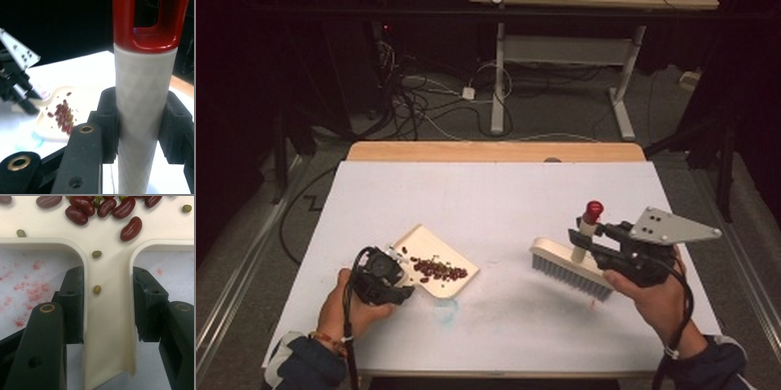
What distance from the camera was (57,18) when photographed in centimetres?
110.8

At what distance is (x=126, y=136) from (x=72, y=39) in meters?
1.245

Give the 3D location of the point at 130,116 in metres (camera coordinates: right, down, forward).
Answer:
(0.016, 0.009, 0.080)

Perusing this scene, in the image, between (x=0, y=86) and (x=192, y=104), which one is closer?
(x=0, y=86)

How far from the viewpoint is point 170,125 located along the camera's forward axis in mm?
74

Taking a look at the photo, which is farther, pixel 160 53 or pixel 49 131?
pixel 49 131

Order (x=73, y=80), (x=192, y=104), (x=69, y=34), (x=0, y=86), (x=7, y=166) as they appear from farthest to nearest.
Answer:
(x=69, y=34) → (x=73, y=80) → (x=192, y=104) → (x=0, y=86) → (x=7, y=166)

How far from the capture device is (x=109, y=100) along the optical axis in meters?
0.089

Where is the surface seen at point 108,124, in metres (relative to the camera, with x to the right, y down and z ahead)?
(0.005, 0.012, 0.077)

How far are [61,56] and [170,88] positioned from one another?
91.8 cm

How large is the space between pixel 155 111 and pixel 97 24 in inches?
54.23

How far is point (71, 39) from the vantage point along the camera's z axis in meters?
1.246

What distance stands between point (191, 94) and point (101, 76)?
0.916 feet

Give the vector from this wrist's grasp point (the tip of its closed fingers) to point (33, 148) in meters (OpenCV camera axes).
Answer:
(-0.136, 0.085, 0.222)

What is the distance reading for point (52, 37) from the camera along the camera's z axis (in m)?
1.141

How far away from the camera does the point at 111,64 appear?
1.989 feet

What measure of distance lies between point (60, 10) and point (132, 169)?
1.173 meters

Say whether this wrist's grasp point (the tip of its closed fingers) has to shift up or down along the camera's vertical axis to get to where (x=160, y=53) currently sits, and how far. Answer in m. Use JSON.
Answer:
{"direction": "up", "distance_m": 0.023}

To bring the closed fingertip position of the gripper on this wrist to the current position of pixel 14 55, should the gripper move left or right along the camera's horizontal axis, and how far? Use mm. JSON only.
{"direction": "left", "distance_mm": 160}

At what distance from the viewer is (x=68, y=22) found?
1169 millimetres

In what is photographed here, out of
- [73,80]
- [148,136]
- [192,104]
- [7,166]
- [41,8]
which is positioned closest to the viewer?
[7,166]

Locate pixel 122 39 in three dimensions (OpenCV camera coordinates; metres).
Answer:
(0.009, -0.020, 0.062)

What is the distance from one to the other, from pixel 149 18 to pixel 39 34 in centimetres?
87.3

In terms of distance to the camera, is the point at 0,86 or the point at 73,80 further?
the point at 73,80

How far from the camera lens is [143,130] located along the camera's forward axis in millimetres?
83

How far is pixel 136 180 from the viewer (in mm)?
110

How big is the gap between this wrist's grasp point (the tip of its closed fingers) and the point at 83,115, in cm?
29.4
